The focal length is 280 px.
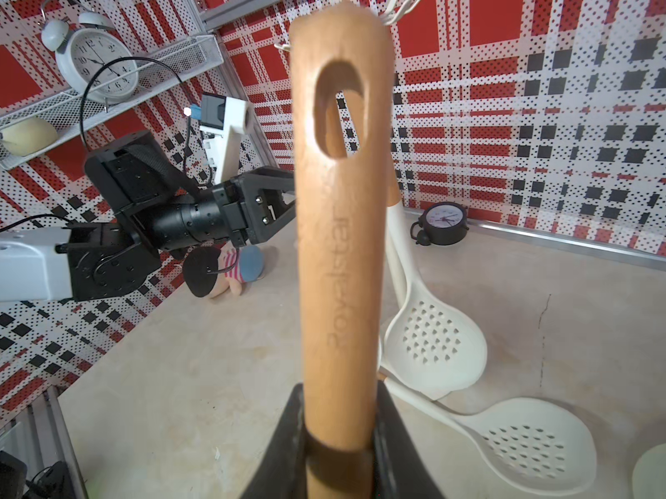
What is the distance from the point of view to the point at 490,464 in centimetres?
31.0

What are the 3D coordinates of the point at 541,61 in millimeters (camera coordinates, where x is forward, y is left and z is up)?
(390, -297, 250)

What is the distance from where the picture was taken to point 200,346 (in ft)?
1.909

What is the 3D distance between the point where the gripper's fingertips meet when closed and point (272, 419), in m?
0.402

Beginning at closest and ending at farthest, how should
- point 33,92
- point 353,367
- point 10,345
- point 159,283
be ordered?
point 353,367 → point 33,92 → point 10,345 → point 159,283

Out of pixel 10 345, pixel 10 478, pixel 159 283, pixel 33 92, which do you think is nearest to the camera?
pixel 10 478

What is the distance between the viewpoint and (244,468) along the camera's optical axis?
401 mm

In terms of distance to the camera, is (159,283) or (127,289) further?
(159,283)

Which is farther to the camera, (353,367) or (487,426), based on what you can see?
(487,426)

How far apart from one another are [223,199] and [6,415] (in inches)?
28.86

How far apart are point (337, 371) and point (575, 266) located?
558 mm

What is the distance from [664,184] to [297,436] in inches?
23.88

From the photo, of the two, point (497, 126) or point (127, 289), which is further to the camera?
point (497, 126)

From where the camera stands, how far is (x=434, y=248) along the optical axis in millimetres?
572

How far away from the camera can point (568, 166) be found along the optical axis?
45.8cm

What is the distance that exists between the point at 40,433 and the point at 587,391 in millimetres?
917

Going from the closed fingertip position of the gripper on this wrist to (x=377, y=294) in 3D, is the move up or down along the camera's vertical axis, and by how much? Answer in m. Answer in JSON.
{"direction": "up", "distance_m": 0.040}

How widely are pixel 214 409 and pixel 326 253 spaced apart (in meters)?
0.526

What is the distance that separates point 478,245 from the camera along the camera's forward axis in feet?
1.788

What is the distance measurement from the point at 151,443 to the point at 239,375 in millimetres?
163

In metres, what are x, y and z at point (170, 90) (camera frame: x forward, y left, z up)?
(0.673, 0.393, 0.358)

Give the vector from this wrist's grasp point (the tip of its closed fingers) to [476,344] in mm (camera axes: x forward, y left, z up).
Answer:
(210, -156, -48)

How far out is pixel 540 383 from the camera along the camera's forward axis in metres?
0.364

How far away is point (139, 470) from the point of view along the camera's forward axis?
445 mm

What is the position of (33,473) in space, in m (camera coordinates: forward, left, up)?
(0.496, 0.518, -0.361)

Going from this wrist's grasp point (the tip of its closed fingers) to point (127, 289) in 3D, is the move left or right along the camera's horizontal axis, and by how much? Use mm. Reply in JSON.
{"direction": "left", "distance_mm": 228}

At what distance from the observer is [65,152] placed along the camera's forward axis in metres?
0.563
